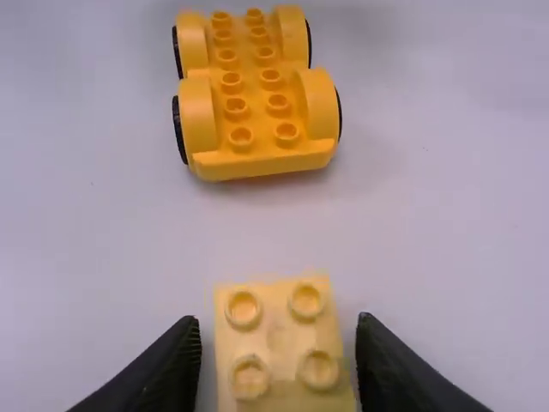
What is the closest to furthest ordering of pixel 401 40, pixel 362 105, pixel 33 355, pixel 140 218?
pixel 33 355 < pixel 140 218 < pixel 362 105 < pixel 401 40

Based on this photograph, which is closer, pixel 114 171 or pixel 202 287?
pixel 202 287

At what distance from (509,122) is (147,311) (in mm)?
177

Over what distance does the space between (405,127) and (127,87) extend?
135mm

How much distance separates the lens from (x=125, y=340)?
0.331ft

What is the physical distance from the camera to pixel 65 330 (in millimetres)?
102

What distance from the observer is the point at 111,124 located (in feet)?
0.493

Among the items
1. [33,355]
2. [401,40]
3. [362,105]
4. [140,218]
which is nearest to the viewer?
[33,355]

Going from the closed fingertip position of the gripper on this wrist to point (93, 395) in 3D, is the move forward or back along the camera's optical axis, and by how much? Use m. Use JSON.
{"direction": "back", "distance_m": 0.038}

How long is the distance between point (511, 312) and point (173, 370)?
10.6 cm

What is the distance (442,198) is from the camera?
0.437 ft

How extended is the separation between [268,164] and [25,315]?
0.092 metres

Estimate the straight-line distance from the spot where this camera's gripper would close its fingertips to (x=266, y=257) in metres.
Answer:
0.029

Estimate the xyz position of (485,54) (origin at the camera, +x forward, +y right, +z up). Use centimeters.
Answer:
(18.9, 12.0, 8.8)

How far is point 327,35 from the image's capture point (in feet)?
0.639

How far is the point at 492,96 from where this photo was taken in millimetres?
169

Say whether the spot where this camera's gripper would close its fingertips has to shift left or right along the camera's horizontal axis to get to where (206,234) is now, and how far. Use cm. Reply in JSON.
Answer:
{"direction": "left", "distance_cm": 2.6}

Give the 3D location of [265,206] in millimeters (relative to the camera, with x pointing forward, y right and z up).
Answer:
(129, -4, 1)

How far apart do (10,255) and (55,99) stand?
82mm

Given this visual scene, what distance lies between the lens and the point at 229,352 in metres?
0.082

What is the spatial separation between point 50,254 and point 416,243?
0.425 ft

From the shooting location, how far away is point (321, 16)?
206 mm

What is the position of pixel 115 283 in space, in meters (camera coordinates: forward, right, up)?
(0.110, -0.053, -0.024)

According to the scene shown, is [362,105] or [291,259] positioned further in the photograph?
[362,105]

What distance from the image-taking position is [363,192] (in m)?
0.134

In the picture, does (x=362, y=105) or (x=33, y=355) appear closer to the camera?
(x=33, y=355)

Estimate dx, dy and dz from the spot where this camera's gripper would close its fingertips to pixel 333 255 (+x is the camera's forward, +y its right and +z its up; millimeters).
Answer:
(24, 20, 19)
